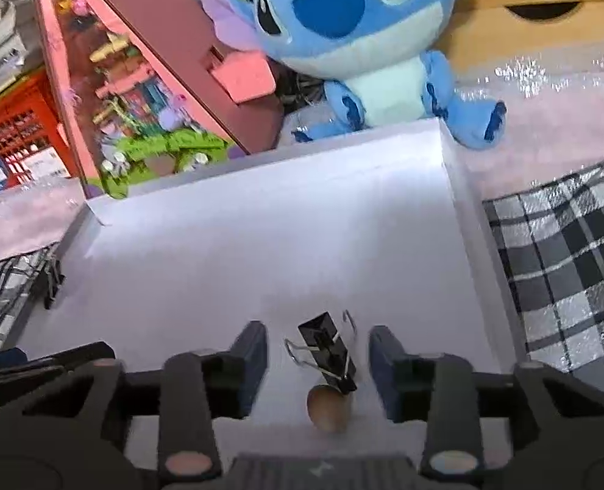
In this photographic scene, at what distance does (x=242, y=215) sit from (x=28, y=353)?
0.184 m

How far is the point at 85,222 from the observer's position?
35.6 centimetres

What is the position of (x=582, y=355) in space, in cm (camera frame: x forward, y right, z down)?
(16.9, 12.3, 5.0)

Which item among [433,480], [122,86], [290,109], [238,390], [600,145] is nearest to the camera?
[433,480]

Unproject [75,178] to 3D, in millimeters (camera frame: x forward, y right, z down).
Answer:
(472, -261, -74)

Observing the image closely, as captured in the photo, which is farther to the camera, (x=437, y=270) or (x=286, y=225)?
(x=286, y=225)

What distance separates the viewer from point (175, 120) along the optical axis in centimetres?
33.9

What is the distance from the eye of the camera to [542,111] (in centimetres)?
31.0

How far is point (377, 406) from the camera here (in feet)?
0.629

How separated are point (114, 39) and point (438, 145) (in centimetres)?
25.9

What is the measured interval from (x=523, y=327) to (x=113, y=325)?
245mm

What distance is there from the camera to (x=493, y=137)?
0.289 m

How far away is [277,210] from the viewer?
311 millimetres

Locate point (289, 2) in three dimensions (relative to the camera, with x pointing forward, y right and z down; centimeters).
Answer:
(26.0, -1.0, -15.4)

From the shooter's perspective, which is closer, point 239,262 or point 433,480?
point 433,480

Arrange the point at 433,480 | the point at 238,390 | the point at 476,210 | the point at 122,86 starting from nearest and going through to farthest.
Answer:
the point at 433,480 < the point at 238,390 < the point at 476,210 < the point at 122,86

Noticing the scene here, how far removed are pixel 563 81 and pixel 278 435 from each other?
13.81 inches

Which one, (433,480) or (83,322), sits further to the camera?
(83,322)

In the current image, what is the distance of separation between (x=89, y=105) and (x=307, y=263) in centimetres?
23.9

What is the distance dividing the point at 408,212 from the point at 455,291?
6.9 centimetres

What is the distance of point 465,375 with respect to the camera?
8.3cm

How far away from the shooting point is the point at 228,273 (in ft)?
0.929

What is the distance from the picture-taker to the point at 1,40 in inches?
14.30
